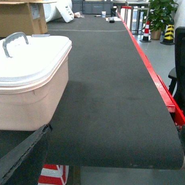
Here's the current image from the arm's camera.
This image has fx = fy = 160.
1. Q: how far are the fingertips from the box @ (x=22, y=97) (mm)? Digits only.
261
